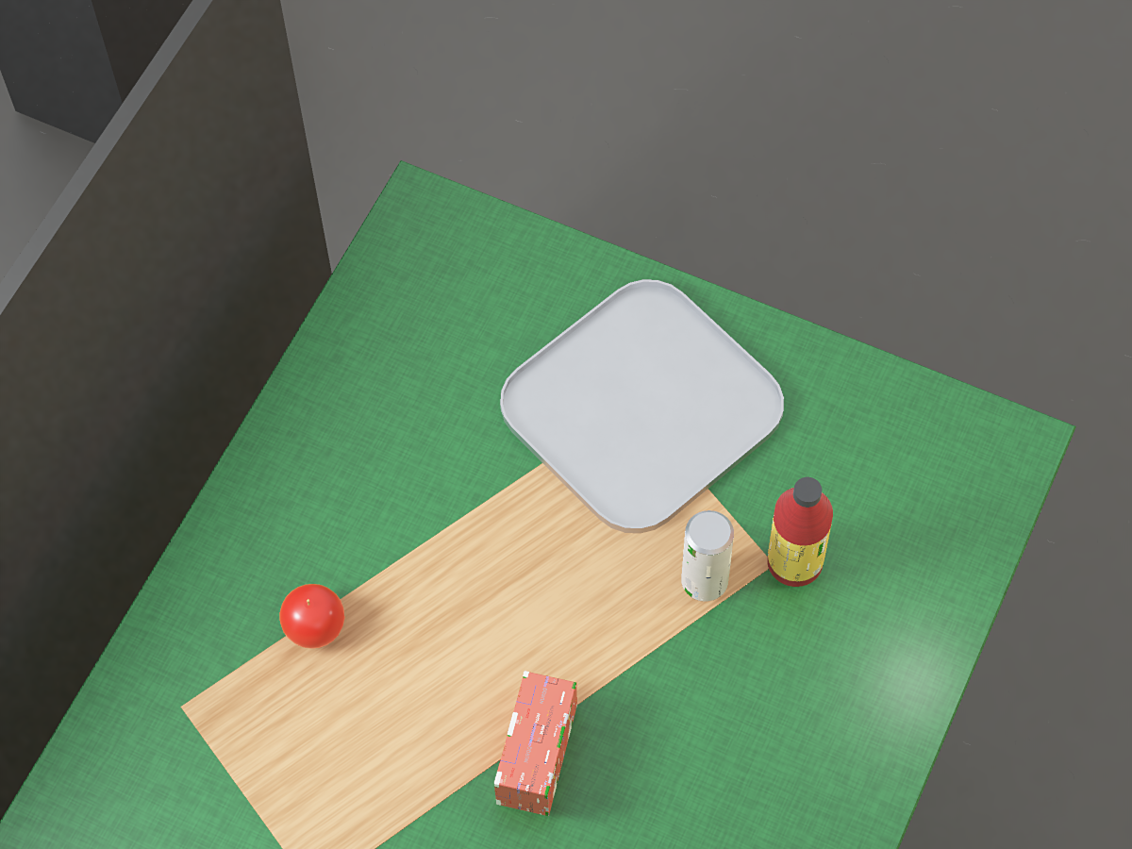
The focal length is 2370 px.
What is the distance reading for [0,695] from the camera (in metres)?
2.808

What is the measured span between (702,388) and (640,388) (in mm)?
73

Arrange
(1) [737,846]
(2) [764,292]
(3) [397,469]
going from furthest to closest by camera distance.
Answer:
(2) [764,292]
(3) [397,469]
(1) [737,846]

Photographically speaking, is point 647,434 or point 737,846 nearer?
point 737,846

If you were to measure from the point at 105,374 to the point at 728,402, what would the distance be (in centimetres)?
72.6

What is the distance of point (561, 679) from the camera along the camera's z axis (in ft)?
8.371

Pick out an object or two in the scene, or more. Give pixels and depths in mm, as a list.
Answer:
- tray (641,406): 2780 mm
- bottle (800,533): 2557 mm

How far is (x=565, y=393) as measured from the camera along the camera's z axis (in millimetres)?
2789

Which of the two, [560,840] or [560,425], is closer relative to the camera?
[560,840]

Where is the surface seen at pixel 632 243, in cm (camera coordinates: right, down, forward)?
(11.1, -30.1, 394.5)

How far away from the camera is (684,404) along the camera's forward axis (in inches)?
109.48

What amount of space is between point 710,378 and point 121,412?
27.65 inches

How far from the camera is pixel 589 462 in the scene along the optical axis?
2.746 metres

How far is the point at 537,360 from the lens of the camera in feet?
9.221

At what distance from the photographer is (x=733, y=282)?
3.907 metres

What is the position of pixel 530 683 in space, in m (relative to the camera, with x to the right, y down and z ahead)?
(-0.038, 0.279, 2.550)

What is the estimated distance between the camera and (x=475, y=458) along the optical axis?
2.755m

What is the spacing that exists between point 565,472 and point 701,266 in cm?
124.4
